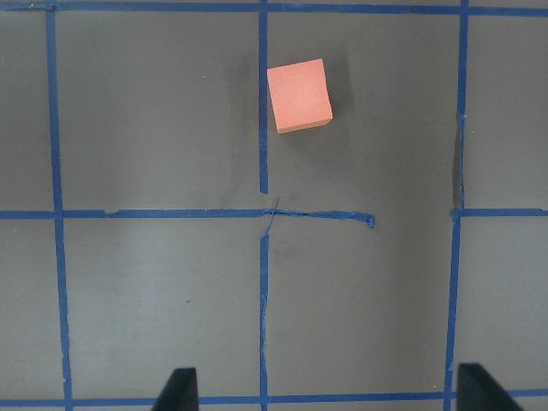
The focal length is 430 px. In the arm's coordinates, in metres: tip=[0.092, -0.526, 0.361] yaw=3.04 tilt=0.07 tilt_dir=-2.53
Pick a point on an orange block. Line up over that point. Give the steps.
Orange block: pixel (297, 87)
Where the gripper would land: (289, 253)
Error right in the picture ≈ 0.012 m
Error up in the picture ≈ 0.183 m
Picture right, in the arm's axes = (cos(yaw), sin(yaw)) = (cos(3.04), sin(3.04)) = (-0.995, 0.101)
Picture up, in the arm's axes = (-sin(yaw), cos(yaw)) = (-0.101, -0.995)
Move = error right × picture right + error up × picture up = 0.012 × (-0.995, 0.101) + 0.183 × (-0.101, -0.995) = (-0.030, -0.181) m
New position = tip + move = (0.092, -0.526) + (-0.030, -0.181) = (0.062, -0.707) m
Length of the move = √((-0.030)² + (-0.181)²) = 0.183 m
Already lined up (within 0.02 m)? 0.183 ≥ 0.02, so no
